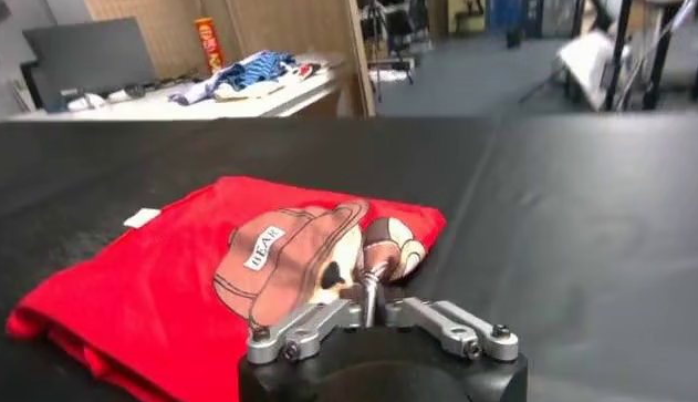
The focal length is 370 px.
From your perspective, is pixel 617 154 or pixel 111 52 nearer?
pixel 617 154

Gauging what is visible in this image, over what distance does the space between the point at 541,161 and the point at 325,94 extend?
82.5 cm

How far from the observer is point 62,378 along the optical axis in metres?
0.230

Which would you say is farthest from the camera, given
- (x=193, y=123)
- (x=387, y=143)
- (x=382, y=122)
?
(x=193, y=123)

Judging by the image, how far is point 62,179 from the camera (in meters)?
0.597

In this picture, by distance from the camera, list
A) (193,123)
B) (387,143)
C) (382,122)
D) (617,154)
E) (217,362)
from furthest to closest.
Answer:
(193,123)
(382,122)
(387,143)
(617,154)
(217,362)

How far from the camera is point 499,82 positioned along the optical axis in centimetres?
356.0

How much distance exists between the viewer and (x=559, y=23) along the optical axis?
4902 millimetres

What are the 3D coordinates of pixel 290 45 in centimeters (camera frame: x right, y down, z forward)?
(-23.6, -62.0, 147.4)

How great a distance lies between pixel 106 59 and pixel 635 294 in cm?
167.8

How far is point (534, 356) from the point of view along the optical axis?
0.613 ft

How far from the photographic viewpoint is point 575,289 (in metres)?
0.220

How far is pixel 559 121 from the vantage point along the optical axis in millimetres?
456

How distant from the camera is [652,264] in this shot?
22.7 cm

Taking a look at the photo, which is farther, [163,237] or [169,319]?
[163,237]

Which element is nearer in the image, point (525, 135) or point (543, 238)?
point (543, 238)

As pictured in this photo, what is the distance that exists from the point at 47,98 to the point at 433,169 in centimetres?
152.3

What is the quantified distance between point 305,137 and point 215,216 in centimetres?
28.8

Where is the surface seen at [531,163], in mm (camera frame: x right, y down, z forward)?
(187, -38, 372)

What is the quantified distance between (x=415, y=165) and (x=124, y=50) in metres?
1.454

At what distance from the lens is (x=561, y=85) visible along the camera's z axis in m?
3.130

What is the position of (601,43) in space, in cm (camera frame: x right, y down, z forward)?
(185.7, -115.5, 266.6)

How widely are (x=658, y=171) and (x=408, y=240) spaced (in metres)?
0.250
